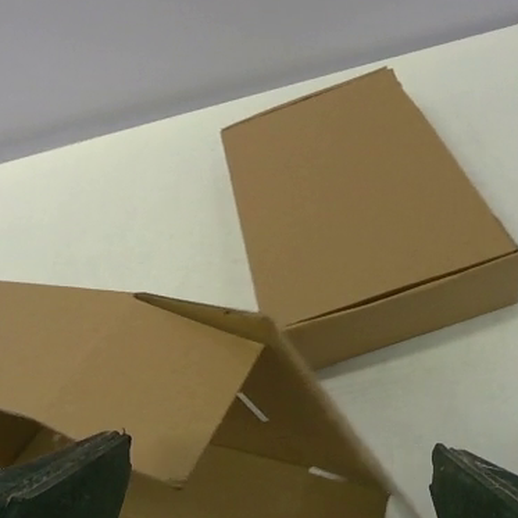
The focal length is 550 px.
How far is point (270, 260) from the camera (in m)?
0.364
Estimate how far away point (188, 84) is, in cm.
61.0
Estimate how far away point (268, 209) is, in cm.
39.0
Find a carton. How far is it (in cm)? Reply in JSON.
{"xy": [250, 467], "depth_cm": 33.9}
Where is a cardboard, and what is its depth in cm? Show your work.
Location: (378, 247)
Edge pixels: (247, 253), (467, 179)
Apparent size = sqrt((467 - 247)^2 + (253 - 179)^2) = 232 px
Physical size: about 15.4 cm
Distance = focal length * physical size / apparent size = 550 * 15.4 / 232 = 36.5 cm
